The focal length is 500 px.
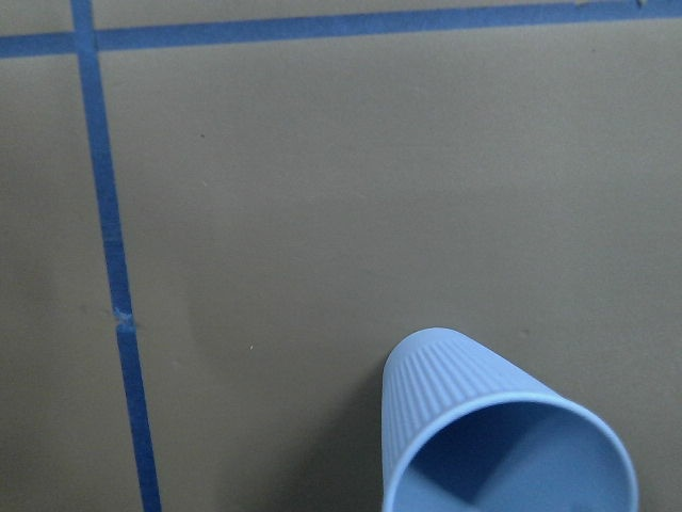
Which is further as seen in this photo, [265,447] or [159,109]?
[265,447]

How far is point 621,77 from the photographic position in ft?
0.801

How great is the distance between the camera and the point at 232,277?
0.250 metres

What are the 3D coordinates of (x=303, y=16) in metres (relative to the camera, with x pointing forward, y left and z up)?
(0.233, 0.018, 0.114)

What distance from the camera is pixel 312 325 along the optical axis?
255 mm

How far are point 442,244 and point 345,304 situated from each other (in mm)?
58

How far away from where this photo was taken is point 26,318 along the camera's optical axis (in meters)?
0.248

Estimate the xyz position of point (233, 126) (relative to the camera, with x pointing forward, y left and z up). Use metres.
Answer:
(0.238, 0.052, 0.064)

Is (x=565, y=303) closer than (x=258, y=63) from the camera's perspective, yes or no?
No

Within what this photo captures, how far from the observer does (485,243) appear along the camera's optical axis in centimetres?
25.3

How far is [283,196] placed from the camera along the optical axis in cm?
24.5

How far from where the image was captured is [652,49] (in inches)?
9.56

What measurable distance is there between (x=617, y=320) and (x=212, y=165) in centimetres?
22.5

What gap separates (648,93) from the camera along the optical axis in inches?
9.68

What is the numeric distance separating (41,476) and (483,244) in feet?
0.859

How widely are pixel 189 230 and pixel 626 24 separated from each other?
0.776 ft

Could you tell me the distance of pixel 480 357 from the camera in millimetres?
206

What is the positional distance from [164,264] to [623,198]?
0.771 ft

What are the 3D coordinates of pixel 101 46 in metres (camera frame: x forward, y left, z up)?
(0.230, 0.112, 0.099)

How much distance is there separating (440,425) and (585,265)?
0.151m
